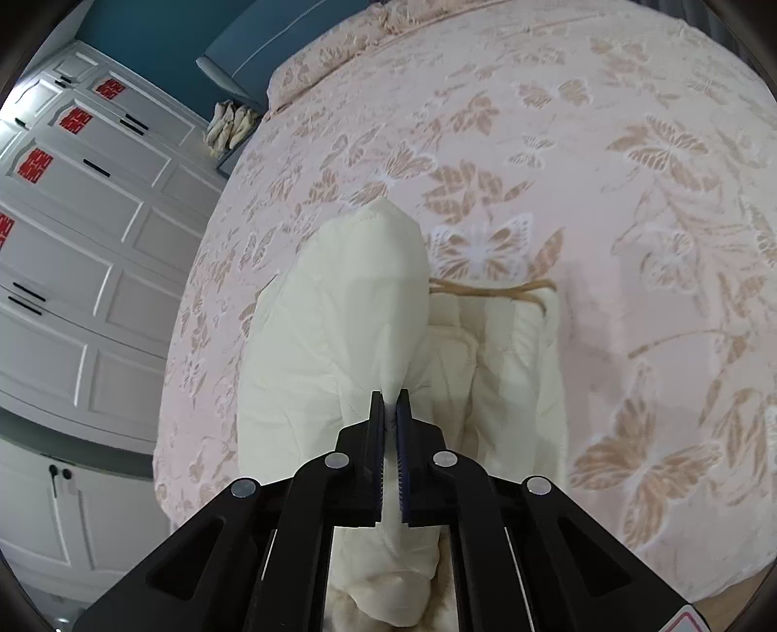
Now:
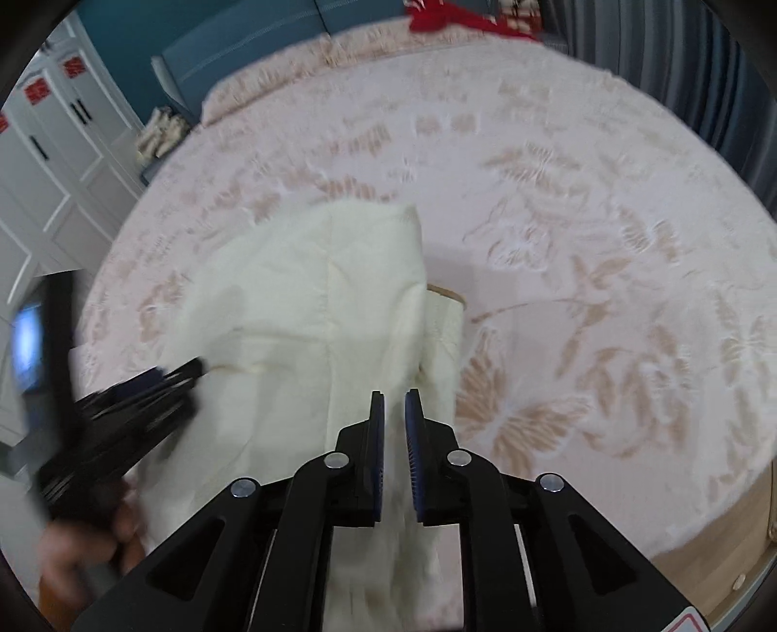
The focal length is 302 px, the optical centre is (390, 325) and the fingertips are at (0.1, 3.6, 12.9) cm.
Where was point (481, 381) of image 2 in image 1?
[634, 426]
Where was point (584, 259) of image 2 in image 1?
[728, 278]
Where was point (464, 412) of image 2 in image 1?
[615, 459]
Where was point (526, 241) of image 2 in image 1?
[675, 253]
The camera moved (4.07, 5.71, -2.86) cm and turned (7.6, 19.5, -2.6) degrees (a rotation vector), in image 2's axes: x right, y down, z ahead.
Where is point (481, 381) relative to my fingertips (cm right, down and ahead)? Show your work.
Same point in image 1: (634, 426)
Lens distortion: too large to triangulate
Estimated depth: about 21.1 cm
Right of the camera: about 6.7 cm
Down from the camera: about 4.1 cm
Offset = (right, down, depth) - fingertips = (6.7, 4.1, 21.1) - (0.1, 3.6, 12.9) = (6.6, 0.5, 8.2) cm
If I closed now, would that point be between the fingertips? no
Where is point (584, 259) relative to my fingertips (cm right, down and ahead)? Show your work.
Same point in image 1: (728, 278)
Lens distortion: significant, but it mostly cancels in the depth
Without the rotation = (728, 278) rotated by (-7.6, -19.5, 2.6) degrees = (555, 335)
Parallax in y = 335 - 259 = 76 px
Pixels from centre = 335 - 325 = 10 px
Depth = (focal length * move down - pixels from centre * move ahead) / parallax = (302 * 5.71 - 10 * (-2.86)) / 76 = (1724.42 - (-28.6)) / 76 = 1753.02 / 76 = 23.1 cm
Right of the camera: about 17.9 cm
Down from the camera: about -6.0 cm
Offset = (right, down, depth) - fingertips = (17.9, -6.0, 23.1) - (0.1, 3.6, 12.9) = (17.8, -9.6, 10.2) cm
If I closed now, would that point be between the fingertips? no
